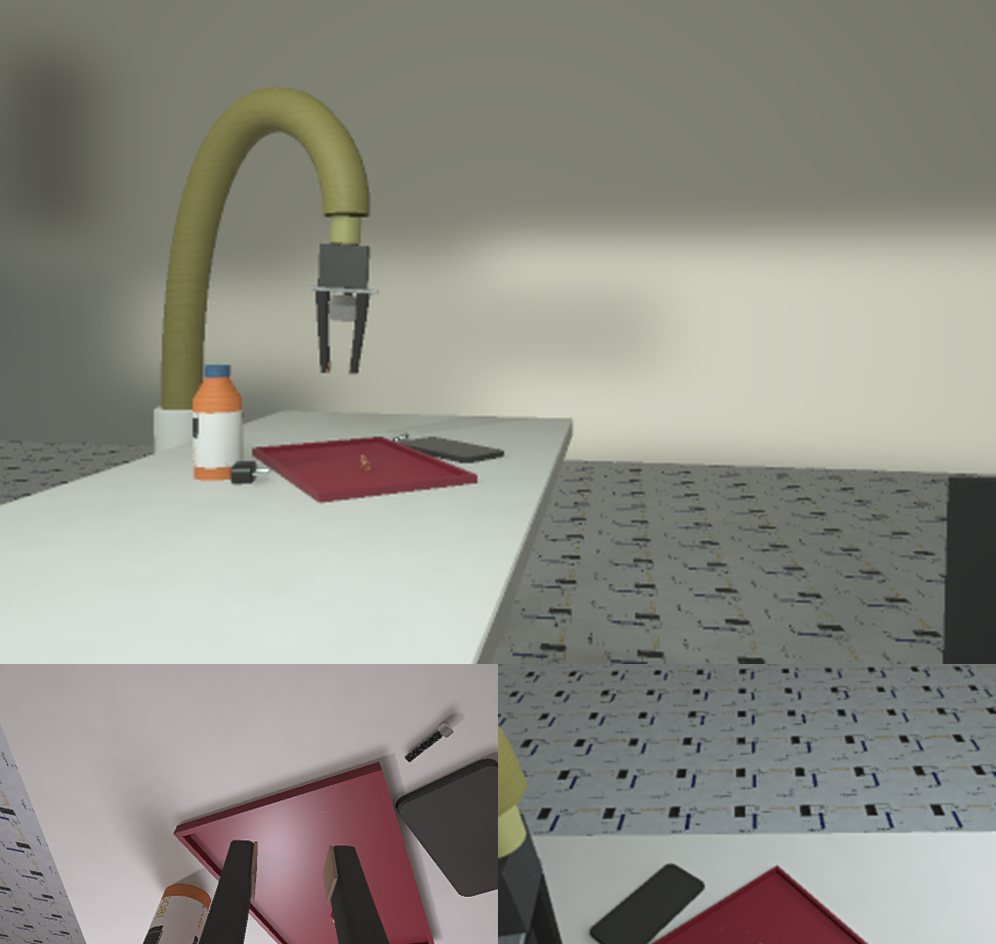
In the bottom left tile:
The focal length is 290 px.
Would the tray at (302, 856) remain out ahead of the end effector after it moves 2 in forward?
Yes.

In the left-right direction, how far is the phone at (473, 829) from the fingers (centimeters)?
Looks like 15.2 cm right.

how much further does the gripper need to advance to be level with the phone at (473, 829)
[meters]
Roughly 0.085 m ahead of the tips.

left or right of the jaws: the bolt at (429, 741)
Right.

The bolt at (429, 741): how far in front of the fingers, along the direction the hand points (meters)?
About 0.092 m.

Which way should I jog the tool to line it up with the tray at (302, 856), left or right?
Right, I think.

